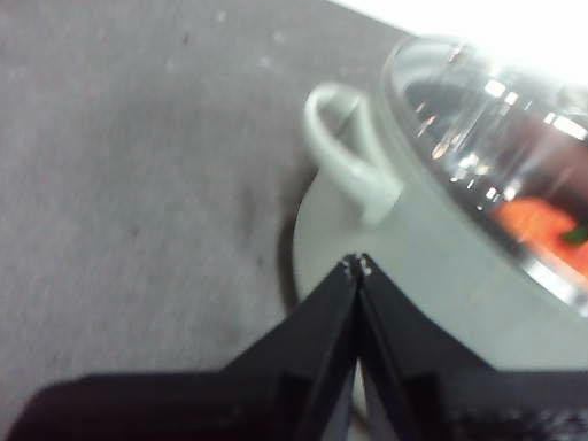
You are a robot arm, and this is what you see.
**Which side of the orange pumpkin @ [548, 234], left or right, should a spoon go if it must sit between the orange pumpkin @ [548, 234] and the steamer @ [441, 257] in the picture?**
Left.

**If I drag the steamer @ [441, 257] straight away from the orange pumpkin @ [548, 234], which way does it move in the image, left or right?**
Left.

